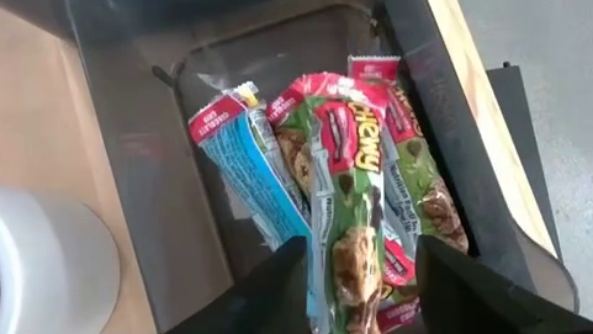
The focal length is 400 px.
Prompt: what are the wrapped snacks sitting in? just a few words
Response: a dark grey bin

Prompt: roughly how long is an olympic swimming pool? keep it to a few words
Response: 50 metres

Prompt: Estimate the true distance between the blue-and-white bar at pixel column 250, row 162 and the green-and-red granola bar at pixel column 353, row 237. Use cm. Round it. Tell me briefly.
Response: Looks like 6 cm.

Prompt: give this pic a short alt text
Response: wrapped chewy bars below a gripper

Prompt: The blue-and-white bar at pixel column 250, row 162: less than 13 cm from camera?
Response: no

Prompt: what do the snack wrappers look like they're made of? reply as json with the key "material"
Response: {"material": "thin plastic film"}

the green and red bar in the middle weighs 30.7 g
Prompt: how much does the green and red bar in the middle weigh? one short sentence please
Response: it weighs 30.7 g.

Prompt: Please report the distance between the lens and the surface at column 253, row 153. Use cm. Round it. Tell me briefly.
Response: 19 cm from the camera.

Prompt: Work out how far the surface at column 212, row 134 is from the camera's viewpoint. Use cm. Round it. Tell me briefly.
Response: 20 cm or so.

